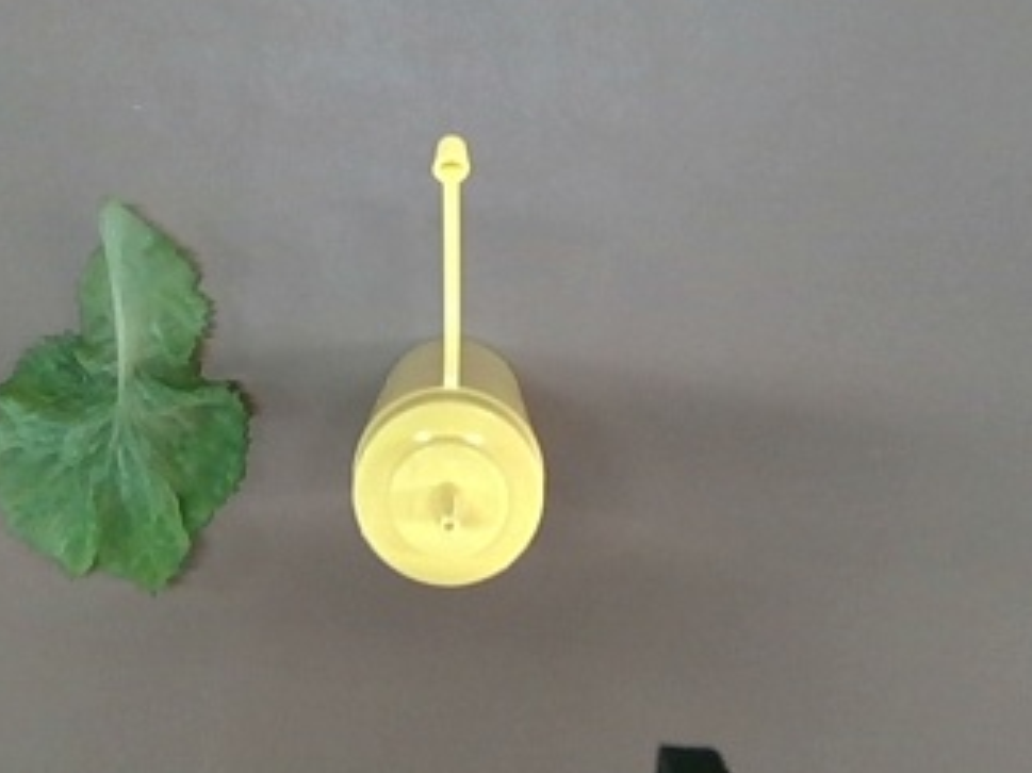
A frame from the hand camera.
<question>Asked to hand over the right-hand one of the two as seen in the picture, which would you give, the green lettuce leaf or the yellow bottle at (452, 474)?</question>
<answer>The yellow bottle.</answer>
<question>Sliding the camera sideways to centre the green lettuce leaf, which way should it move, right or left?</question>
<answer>Left.</answer>
